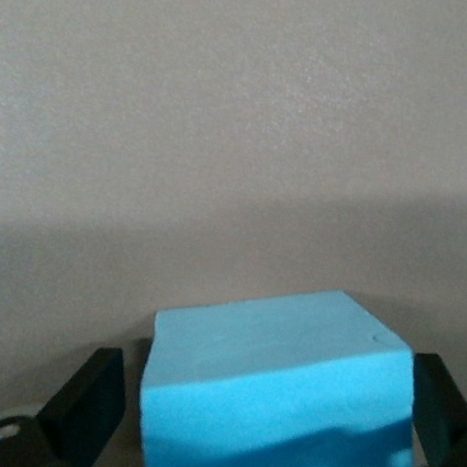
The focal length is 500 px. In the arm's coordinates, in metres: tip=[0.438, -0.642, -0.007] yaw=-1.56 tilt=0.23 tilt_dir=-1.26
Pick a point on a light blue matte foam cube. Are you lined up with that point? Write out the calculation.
Light blue matte foam cube: at (272, 395)
Where the gripper would land: (269, 377)
Error right in the picture ≈ -0.007 m
Error up in the picture ≈ 0.017 m (as if seen from straight overhead; perspective puts the point's pixel below the landing spot)
Picture right, in the arm's axes = (cos(yaw), sin(yaw)) = (cos(-1.56), sin(-1.56)) = (0.011, -1.000)
Picture up, in the arm's axes = (-sin(yaw), cos(yaw)) = (1.000, 0.011)
Move = error right × picture right + error up × picture up = -0.007 × (0.011, -1.000) + 0.017 × (1.000, 0.011) = (0.017, 0.007) m
New position = tip + move = (0.438, -0.642) + (0.017, 0.007) = (0.455, -0.635) m
Length of the move = √(0.017² + 0.007²) = 0.018 m
Lined up (within 0.02 m)? 0.018 < 0.02, so yes
